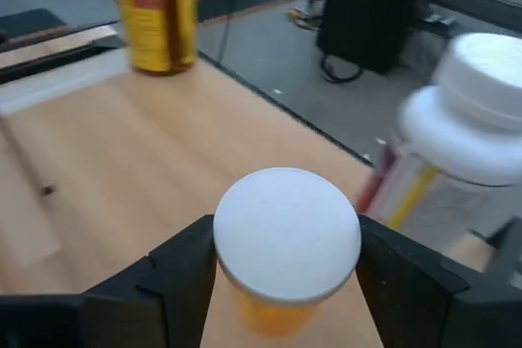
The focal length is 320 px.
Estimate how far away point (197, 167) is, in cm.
25.5
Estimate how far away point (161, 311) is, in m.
0.060
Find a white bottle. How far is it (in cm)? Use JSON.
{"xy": [465, 150], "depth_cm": 14.3}
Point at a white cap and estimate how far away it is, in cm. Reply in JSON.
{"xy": [286, 229], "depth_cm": 9.4}
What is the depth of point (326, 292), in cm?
8.5
